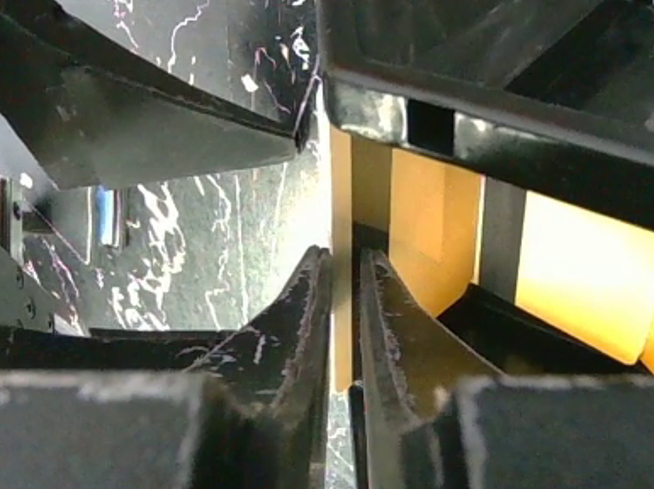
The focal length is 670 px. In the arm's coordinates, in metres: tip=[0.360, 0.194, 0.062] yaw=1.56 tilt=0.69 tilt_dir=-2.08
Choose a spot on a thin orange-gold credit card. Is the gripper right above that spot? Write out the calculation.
Thin orange-gold credit card: at (342, 213)
Spot straight below the gripper: (348, 263)
Error right in the picture ≈ 0.003 m
Error up in the picture ≈ 0.018 m
Picture right, in the arm's axes = (cos(yaw), sin(yaw)) = (cos(1.56), sin(1.56)) = (0.011, 1.000)
Picture up, in the arm's axes = (-sin(yaw), cos(yaw)) = (-1.000, 0.011)
Move = error right × picture right + error up × picture up = 0.003 × (0.011, 1.000) + 0.018 × (-1.000, 0.011) = (-0.018, 0.003) m
Goal = tip + move = (0.360, 0.194) + (-0.018, 0.003) = (0.342, 0.197) m
Length of the move = √((-0.018)² + 0.003²) = 0.018 m
Lined up (within 0.02 m)? 0.018 < 0.02, so yes
